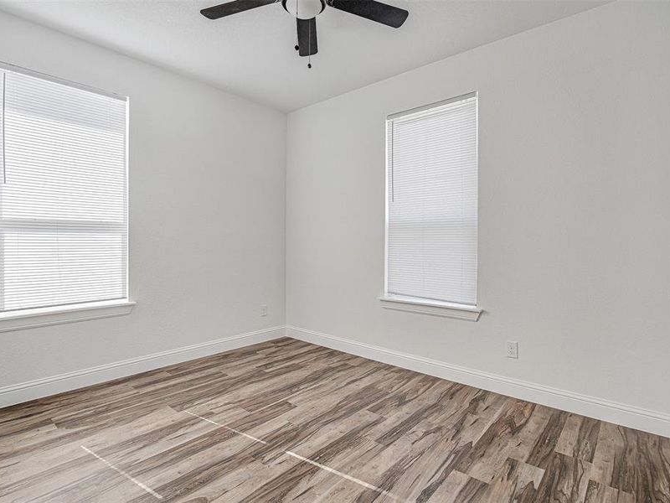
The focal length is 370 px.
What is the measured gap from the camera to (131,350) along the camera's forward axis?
3133 mm

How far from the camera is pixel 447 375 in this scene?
10.1 feet

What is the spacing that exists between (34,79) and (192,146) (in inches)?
47.2

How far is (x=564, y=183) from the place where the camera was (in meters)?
2.54

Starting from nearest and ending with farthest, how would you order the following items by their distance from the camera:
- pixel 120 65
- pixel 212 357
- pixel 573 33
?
1. pixel 573 33
2. pixel 120 65
3. pixel 212 357

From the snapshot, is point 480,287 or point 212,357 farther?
point 212,357

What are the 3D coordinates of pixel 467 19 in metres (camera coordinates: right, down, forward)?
(0.90, -1.58, 2.54)

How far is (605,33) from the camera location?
7.83 ft

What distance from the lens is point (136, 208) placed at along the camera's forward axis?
3.16 metres

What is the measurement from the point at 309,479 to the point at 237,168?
9.94 feet

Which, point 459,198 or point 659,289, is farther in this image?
point 459,198

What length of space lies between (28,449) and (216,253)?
2.07 m

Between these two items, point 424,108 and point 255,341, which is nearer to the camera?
point 424,108

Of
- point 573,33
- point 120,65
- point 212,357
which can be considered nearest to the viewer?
point 573,33

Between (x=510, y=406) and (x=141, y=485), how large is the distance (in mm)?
2292

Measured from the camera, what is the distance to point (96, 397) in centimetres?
270

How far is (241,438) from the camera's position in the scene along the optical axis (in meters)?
2.16

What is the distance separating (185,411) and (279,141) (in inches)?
119

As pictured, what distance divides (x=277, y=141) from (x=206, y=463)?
3377 millimetres

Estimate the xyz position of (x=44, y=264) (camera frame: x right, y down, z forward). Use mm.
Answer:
(-2093, 93, 2696)

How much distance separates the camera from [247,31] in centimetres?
267

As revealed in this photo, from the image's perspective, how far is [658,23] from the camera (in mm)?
2218

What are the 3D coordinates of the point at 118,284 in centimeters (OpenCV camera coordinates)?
(-179, 27, 309)
